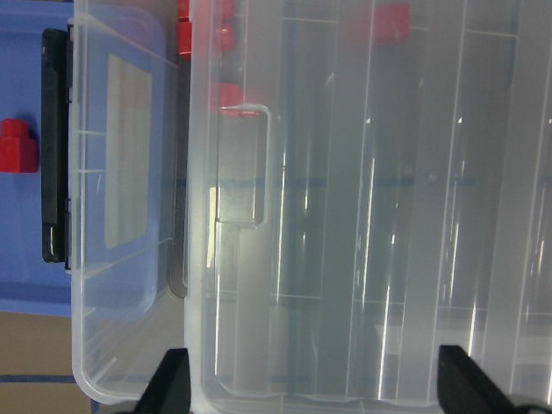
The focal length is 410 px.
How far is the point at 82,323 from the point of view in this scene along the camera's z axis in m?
0.30

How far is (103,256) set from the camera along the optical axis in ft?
1.05

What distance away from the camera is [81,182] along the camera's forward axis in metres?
0.29

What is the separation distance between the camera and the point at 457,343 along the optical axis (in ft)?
1.40

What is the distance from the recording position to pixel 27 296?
1.501 feet

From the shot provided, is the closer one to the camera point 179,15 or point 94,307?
point 94,307

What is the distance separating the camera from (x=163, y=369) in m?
0.13

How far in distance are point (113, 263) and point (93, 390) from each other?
0.10 m

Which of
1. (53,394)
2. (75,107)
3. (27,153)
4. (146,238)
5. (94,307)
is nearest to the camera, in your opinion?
(75,107)

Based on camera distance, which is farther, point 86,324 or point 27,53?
point 27,53

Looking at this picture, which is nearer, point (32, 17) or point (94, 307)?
point (94, 307)

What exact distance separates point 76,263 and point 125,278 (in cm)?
7.2

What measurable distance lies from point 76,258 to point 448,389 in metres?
0.26

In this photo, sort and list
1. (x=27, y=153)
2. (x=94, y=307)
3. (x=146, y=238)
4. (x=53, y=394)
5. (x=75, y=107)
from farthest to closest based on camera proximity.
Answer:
(x=53, y=394)
(x=27, y=153)
(x=146, y=238)
(x=94, y=307)
(x=75, y=107)

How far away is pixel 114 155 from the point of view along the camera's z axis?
0.32 m

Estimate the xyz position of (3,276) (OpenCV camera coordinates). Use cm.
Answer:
(-31.3, 8.0, 46.8)

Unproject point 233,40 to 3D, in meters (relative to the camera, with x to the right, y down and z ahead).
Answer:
(-0.043, -0.169, 0.416)

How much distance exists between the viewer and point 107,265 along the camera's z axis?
329 mm

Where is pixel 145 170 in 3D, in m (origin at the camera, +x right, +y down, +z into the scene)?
(-0.121, -0.034, 0.379)

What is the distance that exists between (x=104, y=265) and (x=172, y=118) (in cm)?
17.6

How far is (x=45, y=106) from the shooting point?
30.1 centimetres

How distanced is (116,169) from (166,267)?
158mm
